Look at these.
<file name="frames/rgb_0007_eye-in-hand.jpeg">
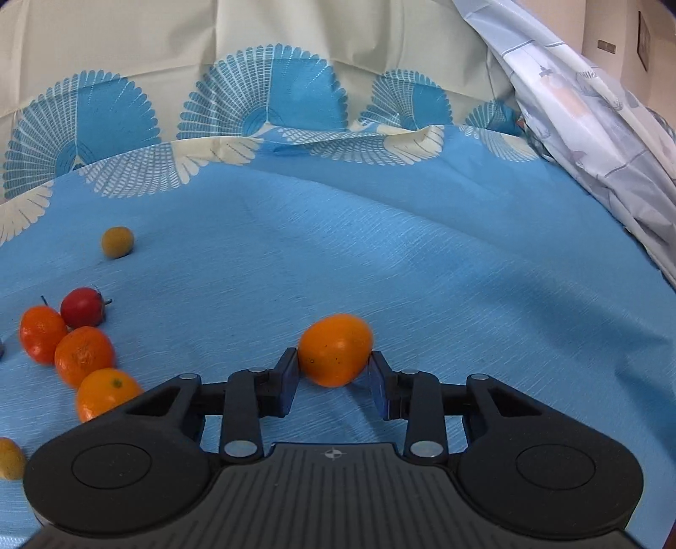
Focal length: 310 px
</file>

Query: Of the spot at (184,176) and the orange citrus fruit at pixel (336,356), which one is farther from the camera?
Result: spot at (184,176)
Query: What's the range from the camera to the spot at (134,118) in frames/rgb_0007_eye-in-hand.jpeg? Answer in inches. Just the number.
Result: 12.7
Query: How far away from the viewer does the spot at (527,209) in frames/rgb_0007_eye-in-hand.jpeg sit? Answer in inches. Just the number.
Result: 12.9
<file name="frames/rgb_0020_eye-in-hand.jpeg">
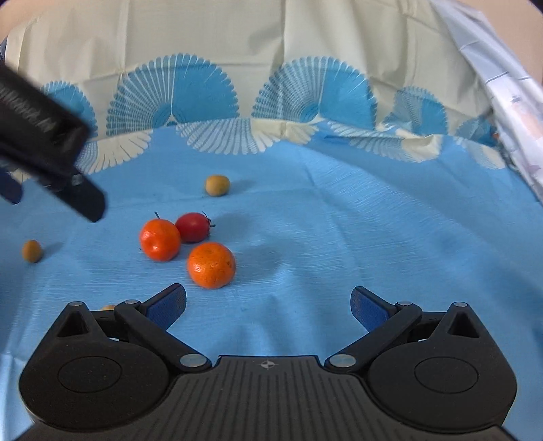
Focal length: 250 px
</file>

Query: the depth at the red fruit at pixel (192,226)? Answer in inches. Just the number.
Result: 8.7
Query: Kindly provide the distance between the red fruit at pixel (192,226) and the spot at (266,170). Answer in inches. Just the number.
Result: 5.8
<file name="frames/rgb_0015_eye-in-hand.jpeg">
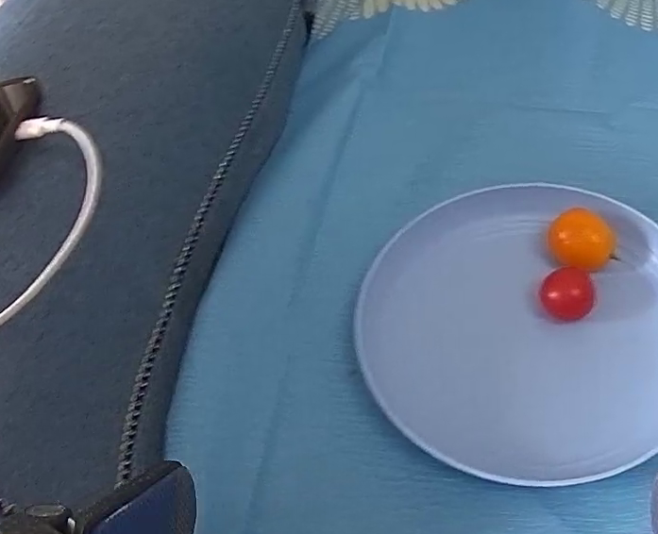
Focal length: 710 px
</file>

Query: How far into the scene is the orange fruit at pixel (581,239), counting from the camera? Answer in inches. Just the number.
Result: 14.8
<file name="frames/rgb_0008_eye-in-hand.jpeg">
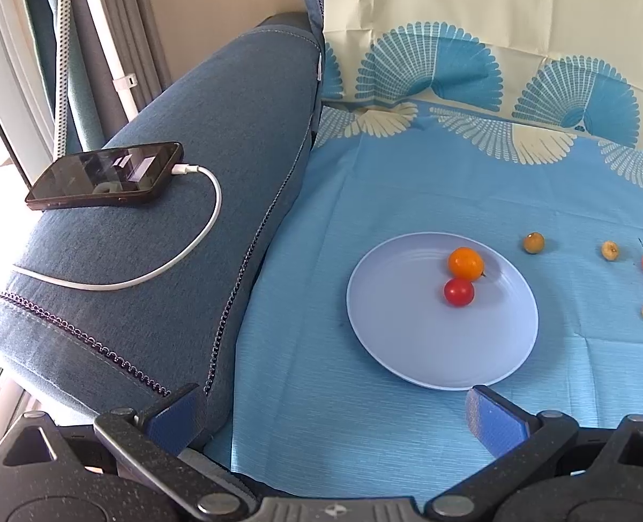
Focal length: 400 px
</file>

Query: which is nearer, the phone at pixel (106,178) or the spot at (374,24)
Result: phone at pixel (106,178)
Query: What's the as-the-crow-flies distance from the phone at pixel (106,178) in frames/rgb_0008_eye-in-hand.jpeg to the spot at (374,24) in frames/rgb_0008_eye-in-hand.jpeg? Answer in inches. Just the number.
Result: 19.5
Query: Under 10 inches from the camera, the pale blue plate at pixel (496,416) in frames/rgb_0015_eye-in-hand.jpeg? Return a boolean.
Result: false
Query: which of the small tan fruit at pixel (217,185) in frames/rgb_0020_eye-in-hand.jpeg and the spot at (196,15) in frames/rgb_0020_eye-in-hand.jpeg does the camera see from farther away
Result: spot at (196,15) in frames/rgb_0020_eye-in-hand.jpeg
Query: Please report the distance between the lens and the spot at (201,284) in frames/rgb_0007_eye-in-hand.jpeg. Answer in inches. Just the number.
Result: 7.7
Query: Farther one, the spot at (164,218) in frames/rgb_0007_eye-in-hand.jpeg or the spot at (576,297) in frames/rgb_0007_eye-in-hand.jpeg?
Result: spot at (164,218) in frames/rgb_0007_eye-in-hand.jpeg
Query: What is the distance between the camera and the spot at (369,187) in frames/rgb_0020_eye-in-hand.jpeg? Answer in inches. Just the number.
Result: 10.9
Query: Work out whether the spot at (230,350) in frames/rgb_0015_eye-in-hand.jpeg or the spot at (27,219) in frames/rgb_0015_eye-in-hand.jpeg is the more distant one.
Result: spot at (230,350) in frames/rgb_0015_eye-in-hand.jpeg
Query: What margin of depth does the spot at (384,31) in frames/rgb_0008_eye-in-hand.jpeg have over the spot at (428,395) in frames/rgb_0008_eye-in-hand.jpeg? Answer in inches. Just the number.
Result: 9.8
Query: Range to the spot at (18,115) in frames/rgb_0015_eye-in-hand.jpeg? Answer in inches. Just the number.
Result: 12.2
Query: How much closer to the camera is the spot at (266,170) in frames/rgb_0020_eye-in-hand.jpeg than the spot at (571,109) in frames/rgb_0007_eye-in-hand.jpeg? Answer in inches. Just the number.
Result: 3.0
